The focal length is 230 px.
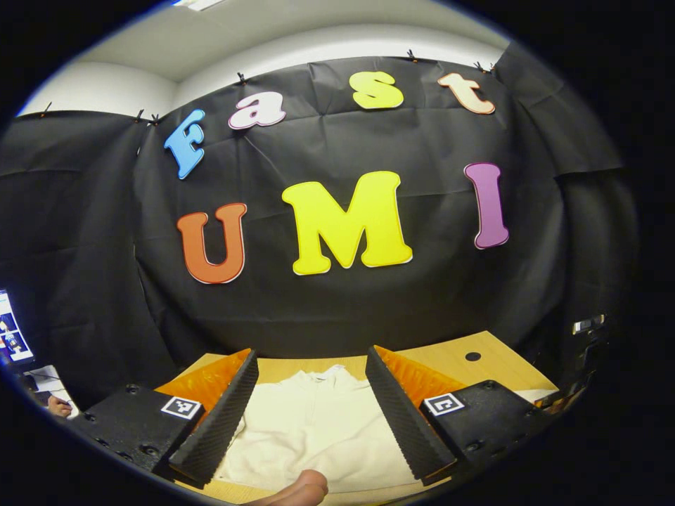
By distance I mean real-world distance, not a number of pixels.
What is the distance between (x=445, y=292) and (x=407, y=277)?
5.57 inches

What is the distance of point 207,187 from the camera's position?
68.4 cm

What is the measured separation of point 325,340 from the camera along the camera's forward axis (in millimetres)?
666

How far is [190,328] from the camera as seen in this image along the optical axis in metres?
0.73

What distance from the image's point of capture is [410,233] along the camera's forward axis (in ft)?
2.01

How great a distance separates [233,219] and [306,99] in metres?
0.56

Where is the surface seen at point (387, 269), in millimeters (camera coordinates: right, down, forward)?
(143, 52, 624)

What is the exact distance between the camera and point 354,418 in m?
0.36

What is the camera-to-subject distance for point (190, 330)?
0.73m

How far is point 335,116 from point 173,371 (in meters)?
1.39

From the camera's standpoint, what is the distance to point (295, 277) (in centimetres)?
65.4

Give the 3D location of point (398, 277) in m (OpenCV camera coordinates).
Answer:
(0.175, 0.079, 0.622)

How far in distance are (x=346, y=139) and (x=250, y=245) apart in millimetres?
487

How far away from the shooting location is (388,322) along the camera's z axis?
0.65 m

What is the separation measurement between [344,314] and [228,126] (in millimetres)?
873

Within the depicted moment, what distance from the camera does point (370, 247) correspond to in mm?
620

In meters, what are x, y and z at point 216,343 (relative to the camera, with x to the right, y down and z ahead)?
(-0.464, 0.400, 0.716)

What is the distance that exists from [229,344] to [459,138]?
1.16m
